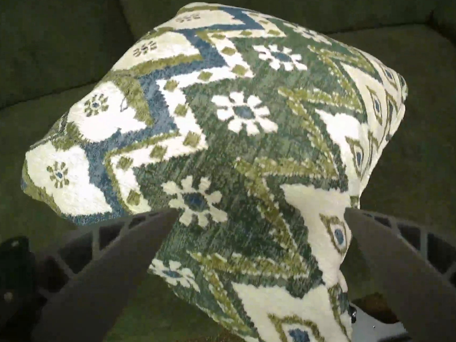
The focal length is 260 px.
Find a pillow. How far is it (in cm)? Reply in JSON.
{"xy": [233, 153], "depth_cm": 20.8}
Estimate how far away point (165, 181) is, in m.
0.210
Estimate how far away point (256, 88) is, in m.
0.237
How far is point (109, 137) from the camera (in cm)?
23.3
